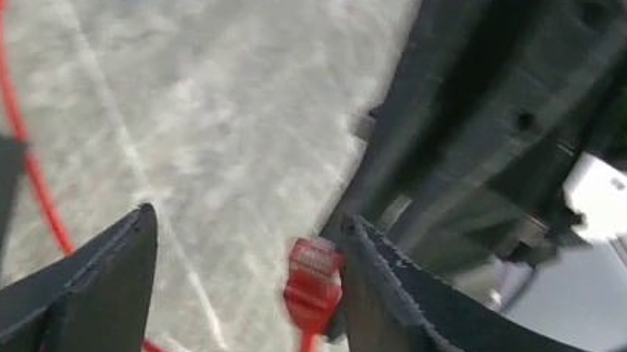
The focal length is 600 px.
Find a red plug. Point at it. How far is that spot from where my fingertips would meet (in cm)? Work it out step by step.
Where the fingertips would meet: pixel (247, 226), depth ~ 14.9 cm
Red plug: pixel (312, 292), depth ~ 15.3 cm
Ahead = object depth - fingertip depth = 15.3 - 14.9 = 0.4 cm
Right of the fingertips ~ 1.6 cm
Down from the fingertips ~ 1.7 cm
Straight-line distance = sqrt(ahead**2 + right**2 + down**2) = sqrt(0.4**2 + 1.6**2 + 1.7**2) = 2.4 cm
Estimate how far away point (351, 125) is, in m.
0.572
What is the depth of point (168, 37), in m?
0.457
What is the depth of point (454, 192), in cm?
16.7
